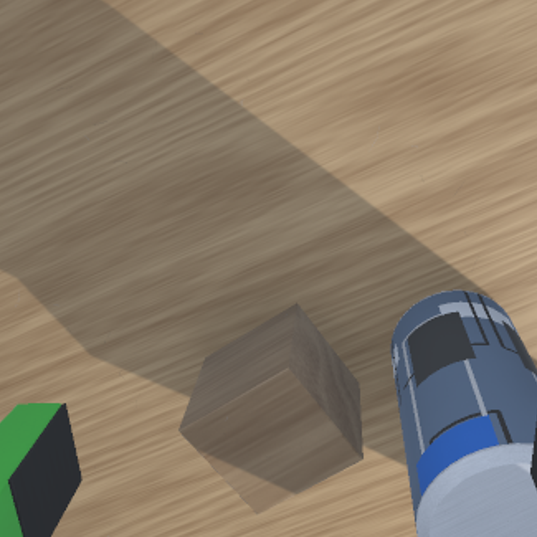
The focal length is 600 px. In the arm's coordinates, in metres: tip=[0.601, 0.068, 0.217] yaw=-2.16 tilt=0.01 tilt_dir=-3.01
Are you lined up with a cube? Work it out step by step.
Cube: pixel (276, 412)
Spot straight below the gripper: (323, 201)
Gap right in the image ≈ -0.020 m
Gap up in the image ≈ -0.077 m
Image right, in the arm's axes = (cos(yaw), sin(yaw)) = (cos(-2.16), sin(-2.16)) = (-0.556, -0.831)
Image up, in the arm's axes = (-sin(yaw), cos(yaw)) = (0.831, -0.556)
Move = gap right × image right + gap up × image up = -0.020 × (-0.556, -0.831) + (-0.077) × (0.831, -0.556) = (-0.053, 0.059) m
Goal = tip + move = (0.601, 0.068) + (-0.053, 0.059) = (0.548, 0.127) m
Length of the move = √((-0.053)² + 0.059²) = 0.079 m
Lined up (within 0.02 m)? 0.079 ≥ 0.02, so no
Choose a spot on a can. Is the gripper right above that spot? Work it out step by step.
Can: pixel (473, 441)
Spot straight below the gripper: (323, 201)
Gap right in the image ≈ 0.053 m
Gap up in the image ≈ -0.050 m
Image right, in the arm's axes = (cos(yaw), sin(yaw)) = (cos(-2.16), sin(-2.16)) = (-0.556, -0.831)
Image up, in the arm's axes = (-sin(yaw), cos(yaw)) = (0.831, -0.556)
Move = gap right × image right + gap up × image up = 0.053 × (-0.556, -0.831) + (-0.050) × (0.831, -0.556) = (-0.071, -0.016) m
Goal = tip + move = (0.601, 0.068) + (-0.071, -0.016) = (0.530, 0.052) m
Length of the move = √((-0.071)² + (-0.016)²) = 0.073 m
Lined up (within 0.02 m)? 0.073 ≥ 0.02, so no
